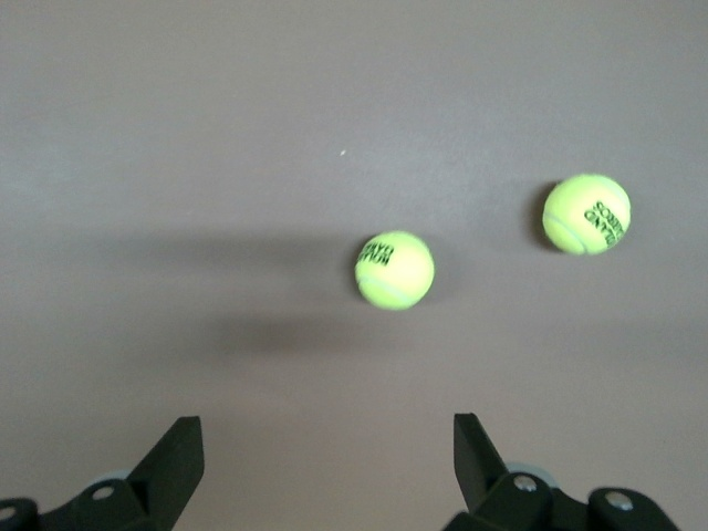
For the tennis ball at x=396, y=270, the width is 7 centimetres.
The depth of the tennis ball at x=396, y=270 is 35 centimetres.
